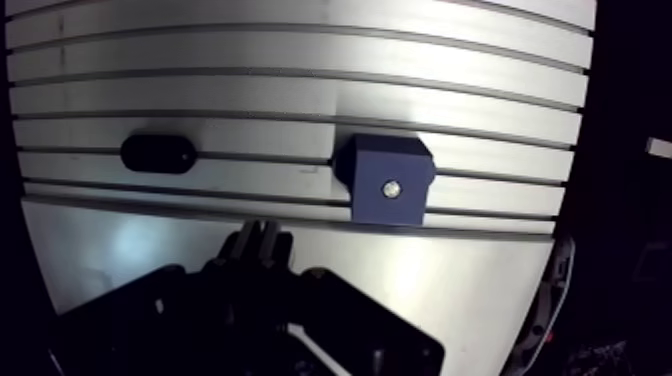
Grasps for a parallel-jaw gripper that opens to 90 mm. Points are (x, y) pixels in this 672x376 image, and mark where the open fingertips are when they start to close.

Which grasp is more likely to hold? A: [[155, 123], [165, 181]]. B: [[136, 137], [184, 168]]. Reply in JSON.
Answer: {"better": "A", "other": "too_narrow"}

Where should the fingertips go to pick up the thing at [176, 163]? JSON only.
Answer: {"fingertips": [[154, 127], [161, 178]]}

